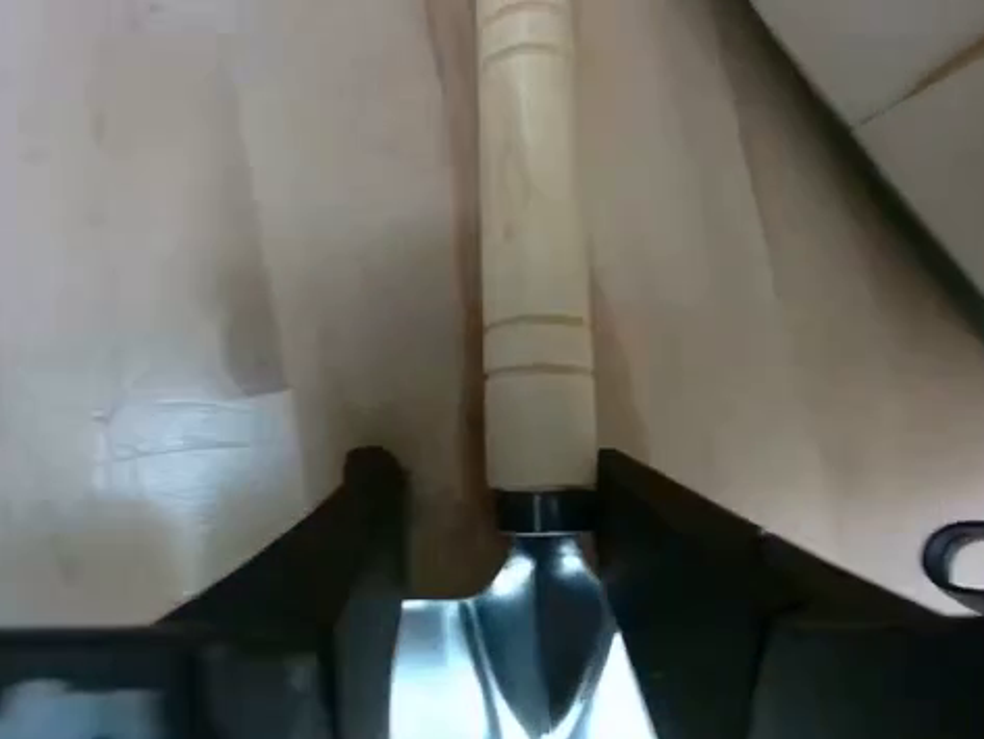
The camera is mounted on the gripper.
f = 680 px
Query: L/R offset to the wooden handle at pixel (537, 450) from the tips?
Result: right 0.2 cm
Query: Q: how far are the fingertips from the wooden-handled metal trowel at pixel (535, 313)?
Result: around 3.1 cm
Query: Robot, is the blade at pixel (502, 663) under 4 cm from your finger tips? Yes or no?
Result: yes
